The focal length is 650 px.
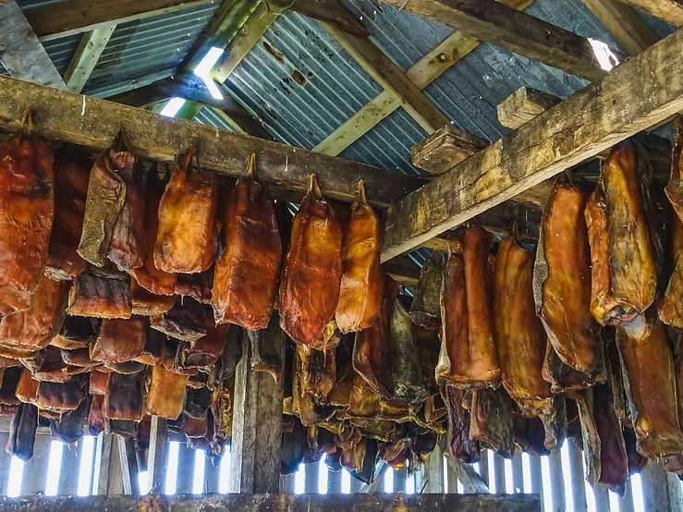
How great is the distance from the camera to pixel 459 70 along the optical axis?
4.24 m

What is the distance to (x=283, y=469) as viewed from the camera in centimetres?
760

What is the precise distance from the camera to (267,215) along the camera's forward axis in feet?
11.2

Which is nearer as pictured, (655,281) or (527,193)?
(655,281)

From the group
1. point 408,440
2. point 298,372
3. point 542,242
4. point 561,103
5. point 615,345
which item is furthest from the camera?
point 408,440

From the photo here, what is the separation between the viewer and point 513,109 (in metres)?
2.76

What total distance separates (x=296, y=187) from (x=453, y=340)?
48.4 inches

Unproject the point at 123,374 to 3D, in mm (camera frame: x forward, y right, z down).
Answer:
(5775, -1924, 1048)

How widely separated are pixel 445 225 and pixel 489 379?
3.00ft

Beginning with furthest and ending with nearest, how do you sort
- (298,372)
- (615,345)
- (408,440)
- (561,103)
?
(408,440)
(298,372)
(615,345)
(561,103)

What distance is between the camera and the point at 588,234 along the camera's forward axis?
3.07m

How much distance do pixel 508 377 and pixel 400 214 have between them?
42.9 inches

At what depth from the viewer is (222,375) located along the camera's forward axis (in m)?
4.76

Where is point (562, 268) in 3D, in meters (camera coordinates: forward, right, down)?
(3.17, 1.07, 0.06)

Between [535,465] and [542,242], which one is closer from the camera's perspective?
[542,242]

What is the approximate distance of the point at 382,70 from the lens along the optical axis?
4496 millimetres

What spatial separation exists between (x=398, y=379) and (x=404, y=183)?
1495 mm

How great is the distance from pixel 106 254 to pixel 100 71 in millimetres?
2529

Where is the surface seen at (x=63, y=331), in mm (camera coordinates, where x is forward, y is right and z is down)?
(4103, -1744, 472)

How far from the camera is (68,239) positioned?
3.16 m

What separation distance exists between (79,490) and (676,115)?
402 inches

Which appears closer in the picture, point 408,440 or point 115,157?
point 115,157

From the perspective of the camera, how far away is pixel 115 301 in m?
3.47
